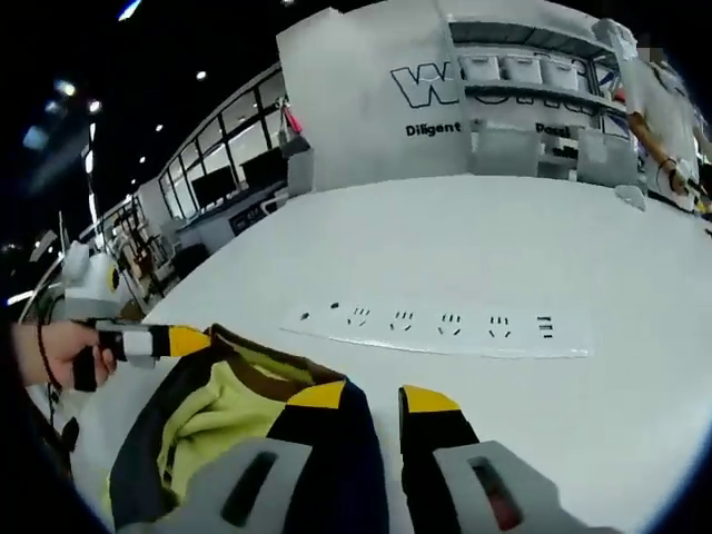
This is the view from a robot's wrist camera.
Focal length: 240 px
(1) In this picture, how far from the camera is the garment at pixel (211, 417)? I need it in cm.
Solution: 12.9 cm
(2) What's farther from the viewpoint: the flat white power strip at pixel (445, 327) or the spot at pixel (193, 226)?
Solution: the spot at pixel (193, 226)
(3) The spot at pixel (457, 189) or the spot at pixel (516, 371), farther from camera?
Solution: the spot at pixel (457, 189)
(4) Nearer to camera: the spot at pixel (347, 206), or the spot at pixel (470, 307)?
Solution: the spot at pixel (470, 307)
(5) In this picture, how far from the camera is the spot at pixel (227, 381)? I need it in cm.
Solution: 16.5 cm
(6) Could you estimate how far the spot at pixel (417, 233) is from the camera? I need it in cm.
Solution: 35.3 cm
